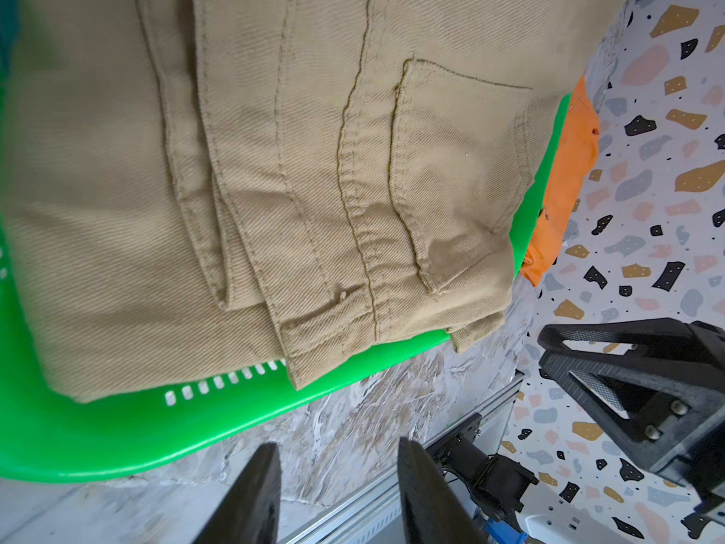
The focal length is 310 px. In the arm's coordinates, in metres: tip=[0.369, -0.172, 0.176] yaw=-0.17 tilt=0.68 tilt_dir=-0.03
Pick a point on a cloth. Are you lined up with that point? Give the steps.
Cloth: pixel (271, 164)
Going straight down, the gripper lands at: (244, 339)
Error right in the image: about 0.024 m
Error up in the image: about 0.073 m
Image right, in the arm's axes = (cos(yaw), sin(yaw)) = (cos(-0.17), sin(-0.17)) = (0.986, -0.169)
Image up, in the arm's axes = (-sin(yaw), cos(yaw)) = (0.169, 0.986)
Move = error right * image right + error up * image up = 0.024 * (0.986, -0.169) + 0.073 * (0.169, 0.986) = (0.036, 0.068) m
New position = tip + move = (0.369, -0.172) + (0.036, 0.068) = (0.405, -0.104) m
Distance to move = sqrt(0.036^2 + 0.068^2) = 0.077 m
Lined up (within 0.02 m)? 0.077 >= 0.02, so no
